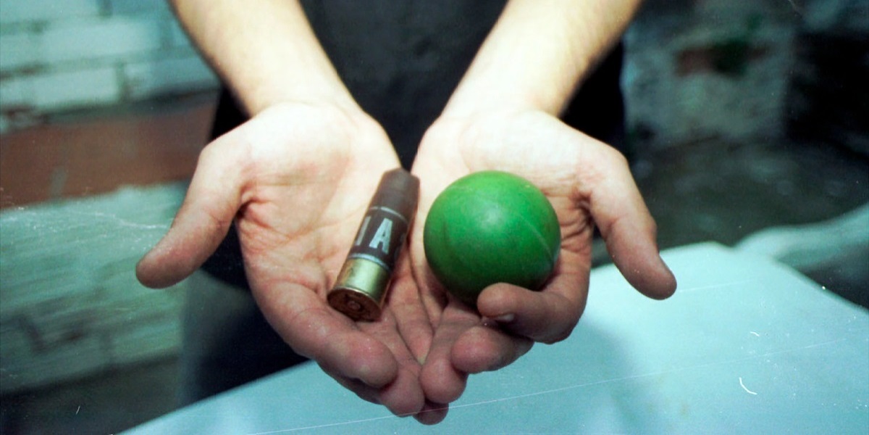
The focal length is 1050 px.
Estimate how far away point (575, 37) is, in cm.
52.1
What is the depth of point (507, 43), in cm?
52.4
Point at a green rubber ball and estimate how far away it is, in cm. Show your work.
Position in the image: (490, 235)
Opposite edges: (424, 245), (557, 225)
Size in the image = √((557 - 424)² + (245 - 225)²) = 134 px
Real size ≈ 5.3 cm
Distance from the camera = focal length × real size / size in the image = 1050 × 5.3 / 134 = 41.5 cm
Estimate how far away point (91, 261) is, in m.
0.483
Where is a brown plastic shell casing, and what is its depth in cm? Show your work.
Position in the image: (376, 247)
Opposite edges: (348, 317), (405, 170)
Size in the image = √((405 - 348)² + (317 - 170)²) = 158 px
Real size ≈ 6.4 cm
Distance from the camera = focal length × real size / size in the image = 1050 × 6.4 / 158 = 42.5 cm
